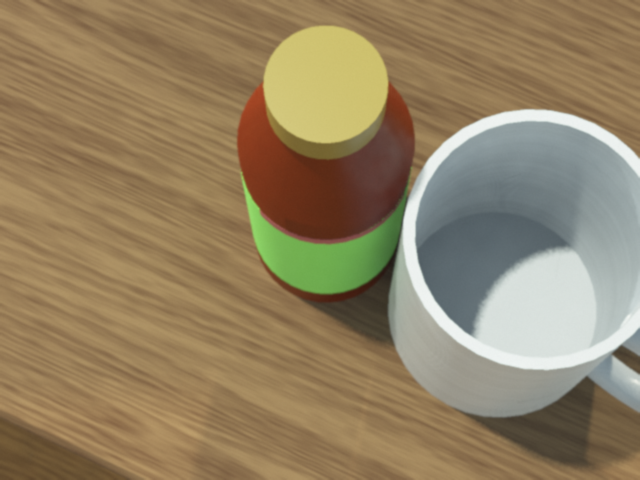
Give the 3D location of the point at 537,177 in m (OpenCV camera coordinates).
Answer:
(0.066, -0.019, 0.443)

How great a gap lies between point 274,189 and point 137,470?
0.439ft

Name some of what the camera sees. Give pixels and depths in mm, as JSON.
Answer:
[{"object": "bottle", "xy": [326, 164], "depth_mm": 365}]

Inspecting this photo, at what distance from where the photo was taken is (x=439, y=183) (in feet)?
1.369

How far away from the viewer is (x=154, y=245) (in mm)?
488

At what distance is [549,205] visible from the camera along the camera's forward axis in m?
0.464

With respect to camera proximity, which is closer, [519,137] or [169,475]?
[519,137]

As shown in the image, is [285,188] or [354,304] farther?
[354,304]

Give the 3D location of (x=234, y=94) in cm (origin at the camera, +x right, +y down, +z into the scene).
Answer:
(-3.0, -5.0, 50.1)

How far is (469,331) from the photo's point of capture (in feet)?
1.563

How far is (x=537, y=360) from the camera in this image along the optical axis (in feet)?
1.242

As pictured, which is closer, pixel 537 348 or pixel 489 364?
pixel 489 364

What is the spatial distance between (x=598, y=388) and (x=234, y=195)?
137 mm

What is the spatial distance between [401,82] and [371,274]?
0.253 feet

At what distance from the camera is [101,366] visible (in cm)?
47.8

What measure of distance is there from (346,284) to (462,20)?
0.111 meters

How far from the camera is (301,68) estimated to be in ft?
1.150

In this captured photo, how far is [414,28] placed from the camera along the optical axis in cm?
50.7
